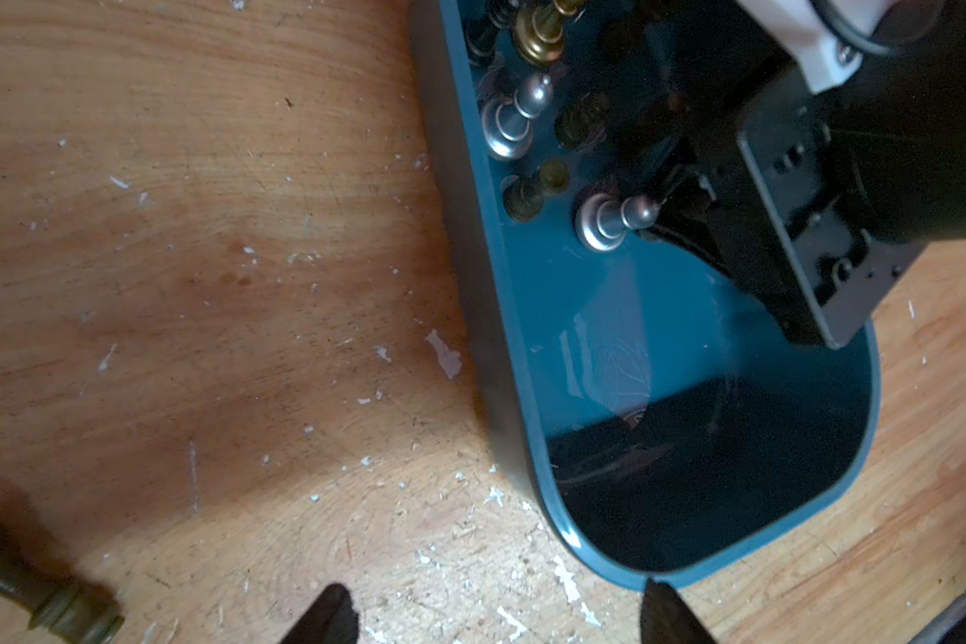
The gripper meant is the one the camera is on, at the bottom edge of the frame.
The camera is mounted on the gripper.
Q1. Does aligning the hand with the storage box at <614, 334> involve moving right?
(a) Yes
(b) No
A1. a

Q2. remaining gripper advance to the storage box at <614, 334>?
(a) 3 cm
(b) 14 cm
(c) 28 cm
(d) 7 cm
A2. b

